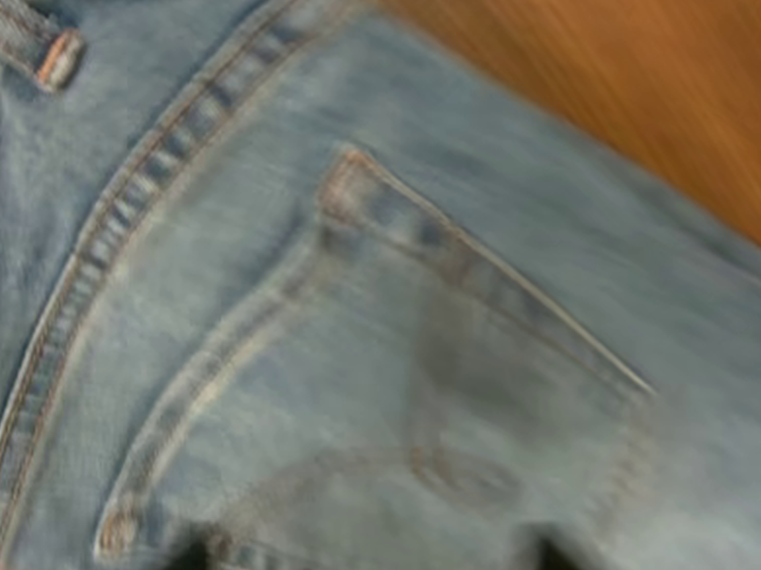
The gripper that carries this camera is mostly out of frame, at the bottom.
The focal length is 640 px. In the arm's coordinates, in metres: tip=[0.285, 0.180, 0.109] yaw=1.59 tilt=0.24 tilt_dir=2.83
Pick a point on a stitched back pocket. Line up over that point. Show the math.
Stitched back pocket: at (398, 416)
Where the gripper would land: (348, 346)
Error right in the picture ≈ 0.017 m
Error up in the picture ≈ -0.026 m
Picture right, in the arm's axes = (cos(yaw), sin(yaw)) = (cos(1.59), sin(1.59)) = (-0.019, 1.000)
Picture up, in the arm's axes = (-sin(yaw), cos(yaw)) = (-1.000, -0.019)
Move = error right × picture right + error up × picture up = 0.017 × (-0.019, 1.000) + (-0.026) × (-1.000, -0.019) = (0.026, 0.017) m
Target = tip + move = (0.285, 0.180) + (0.026, 0.017) = (0.311, 0.197) m
Length of the move = √(0.026² + 0.017²) = 0.031 m
Lined up before the move (within 0.02 m)? 0.031 ≥ 0.02, so no
